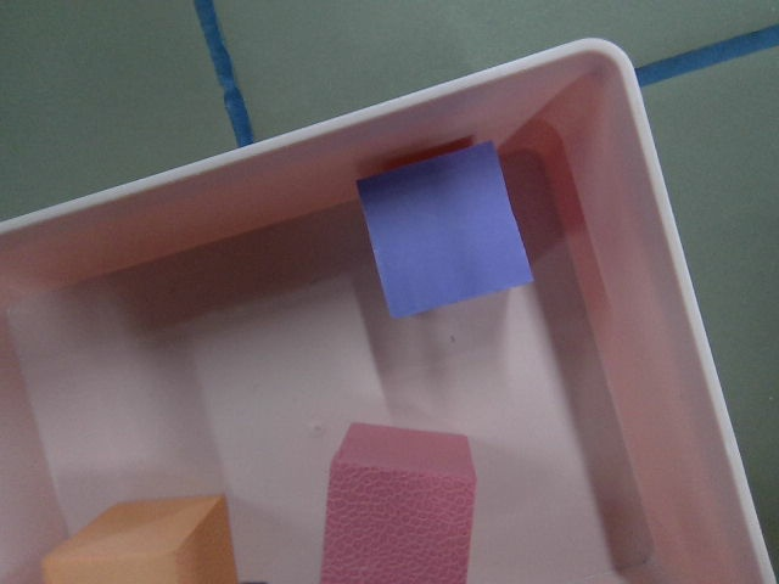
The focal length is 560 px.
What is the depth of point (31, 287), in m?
0.295
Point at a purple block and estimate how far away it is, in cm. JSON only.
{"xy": [442, 224], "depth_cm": 23.3}
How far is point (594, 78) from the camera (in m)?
0.202
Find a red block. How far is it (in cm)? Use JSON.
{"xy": [402, 492], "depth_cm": 23.5}
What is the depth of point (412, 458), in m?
0.250
